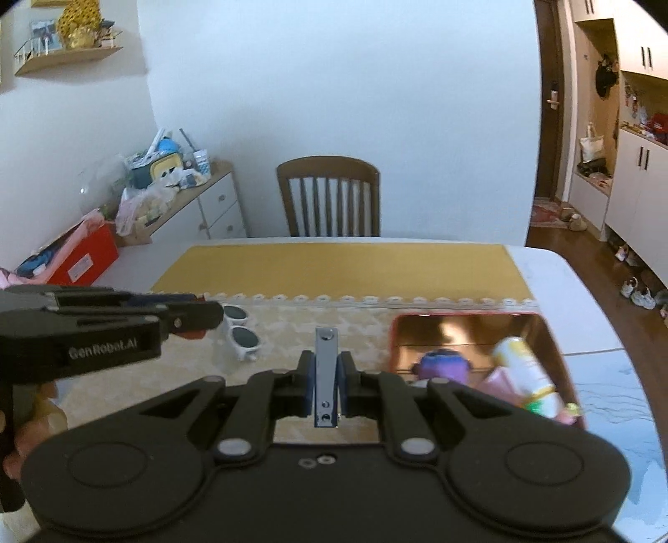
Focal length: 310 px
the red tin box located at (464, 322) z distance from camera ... 315 millimetres
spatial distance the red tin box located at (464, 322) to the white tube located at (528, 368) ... 91 millimetres
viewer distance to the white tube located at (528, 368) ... 248 millimetres
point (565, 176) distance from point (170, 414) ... 3178 millimetres
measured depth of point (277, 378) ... 95 millimetres
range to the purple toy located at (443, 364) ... 269 millimetres
